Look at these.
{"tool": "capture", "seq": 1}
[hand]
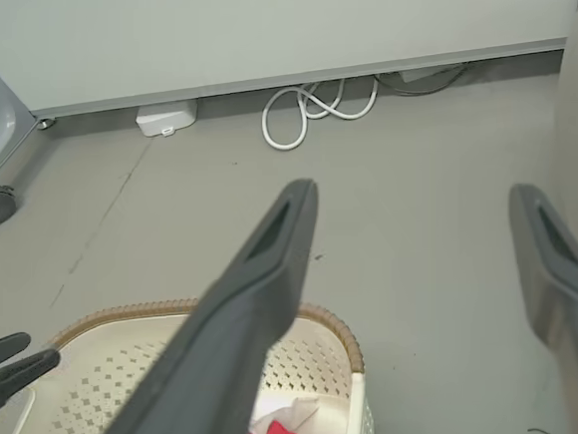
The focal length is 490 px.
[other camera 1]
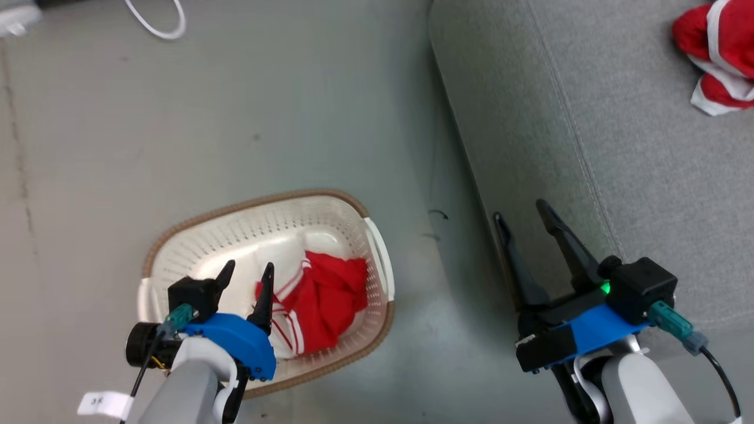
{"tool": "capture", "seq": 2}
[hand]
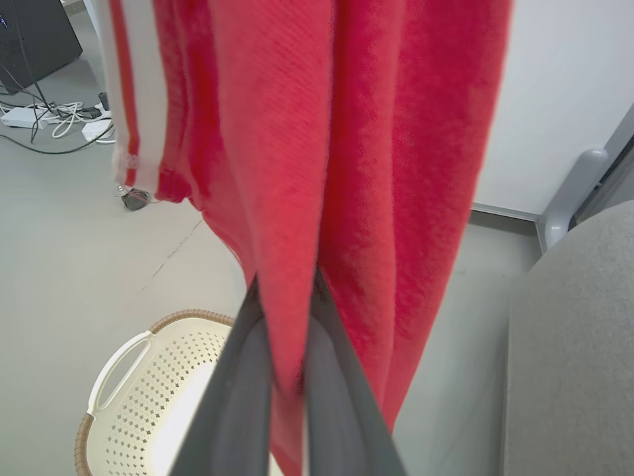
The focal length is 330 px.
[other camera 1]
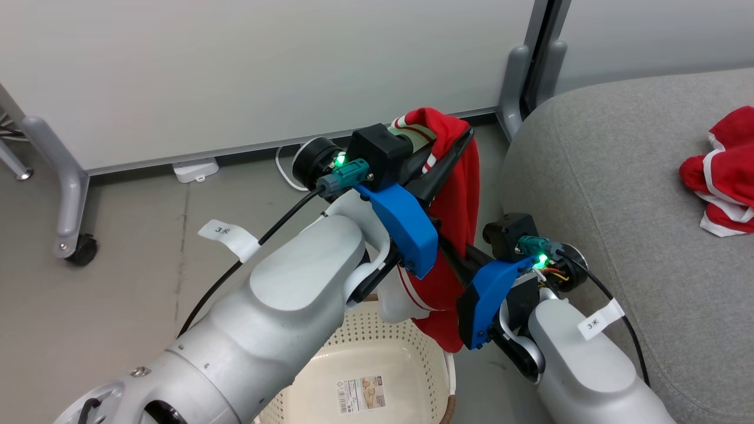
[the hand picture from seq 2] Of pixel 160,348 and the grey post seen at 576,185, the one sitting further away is the grey post seen at 576,185.
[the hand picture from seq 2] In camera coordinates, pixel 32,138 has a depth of 1.042 m.
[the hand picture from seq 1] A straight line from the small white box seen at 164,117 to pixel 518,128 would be 0.598 m long.
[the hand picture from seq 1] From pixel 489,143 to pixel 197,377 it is 0.666 m.
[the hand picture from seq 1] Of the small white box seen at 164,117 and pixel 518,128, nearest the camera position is pixel 518,128.
